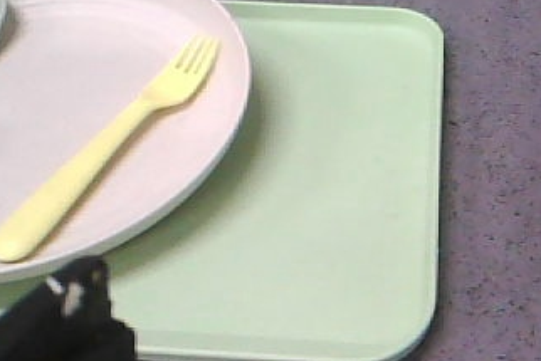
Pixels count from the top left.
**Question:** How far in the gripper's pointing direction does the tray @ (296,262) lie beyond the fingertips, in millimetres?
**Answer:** 223 mm

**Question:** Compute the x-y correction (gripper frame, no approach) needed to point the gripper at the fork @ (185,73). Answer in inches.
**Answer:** left 4.7 in, then down 3.7 in

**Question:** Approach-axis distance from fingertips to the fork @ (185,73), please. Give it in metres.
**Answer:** 0.359 m

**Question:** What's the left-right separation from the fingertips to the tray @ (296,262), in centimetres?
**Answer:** left 4.2 cm

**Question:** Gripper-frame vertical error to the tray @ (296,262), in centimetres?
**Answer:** down 13.6 cm

